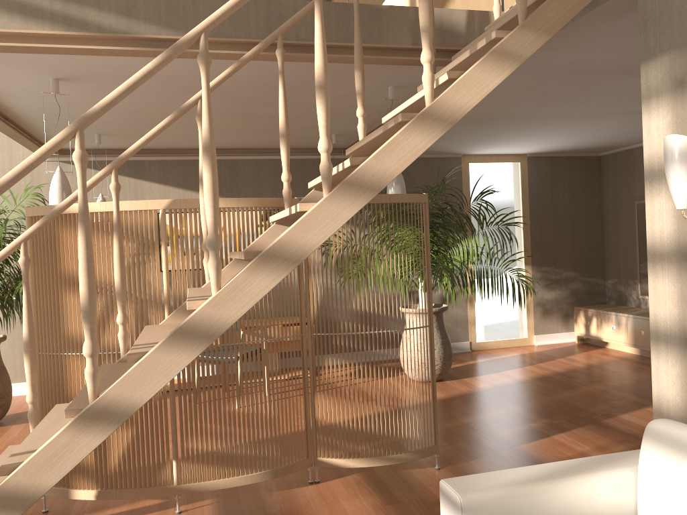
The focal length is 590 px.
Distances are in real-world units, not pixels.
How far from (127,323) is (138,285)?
24 centimetres

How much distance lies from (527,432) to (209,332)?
2869mm

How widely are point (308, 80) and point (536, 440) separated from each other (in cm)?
285

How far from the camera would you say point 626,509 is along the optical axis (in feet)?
6.34

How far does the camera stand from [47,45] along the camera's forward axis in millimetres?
2914

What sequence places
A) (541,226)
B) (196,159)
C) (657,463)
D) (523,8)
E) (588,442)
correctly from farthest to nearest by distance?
(541,226) > (196,159) > (588,442) > (523,8) > (657,463)

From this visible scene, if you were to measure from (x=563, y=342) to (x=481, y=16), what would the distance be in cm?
516

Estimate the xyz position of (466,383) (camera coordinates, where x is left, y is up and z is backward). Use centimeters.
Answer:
(-117, -120, -566)

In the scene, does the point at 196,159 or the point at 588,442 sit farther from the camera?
the point at 196,159

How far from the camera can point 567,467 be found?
2002 millimetres

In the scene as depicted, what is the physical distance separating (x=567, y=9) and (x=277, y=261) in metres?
1.56

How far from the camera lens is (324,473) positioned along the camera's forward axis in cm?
358

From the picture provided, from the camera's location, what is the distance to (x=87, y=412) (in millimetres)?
1976

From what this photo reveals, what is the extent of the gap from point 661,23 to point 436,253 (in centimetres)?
354

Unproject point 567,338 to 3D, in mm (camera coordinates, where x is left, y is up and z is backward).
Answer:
(-2867, -1033, -7600)

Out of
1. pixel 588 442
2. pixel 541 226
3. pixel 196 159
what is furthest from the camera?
pixel 541 226

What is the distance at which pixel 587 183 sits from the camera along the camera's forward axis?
767 centimetres

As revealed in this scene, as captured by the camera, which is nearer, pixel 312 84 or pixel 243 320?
pixel 243 320

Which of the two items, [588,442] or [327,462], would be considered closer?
[327,462]

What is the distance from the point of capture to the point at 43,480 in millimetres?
1945

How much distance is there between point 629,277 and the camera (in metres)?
7.32

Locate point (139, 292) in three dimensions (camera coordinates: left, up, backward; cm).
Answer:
(105, -18, -308)

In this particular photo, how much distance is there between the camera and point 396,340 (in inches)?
277
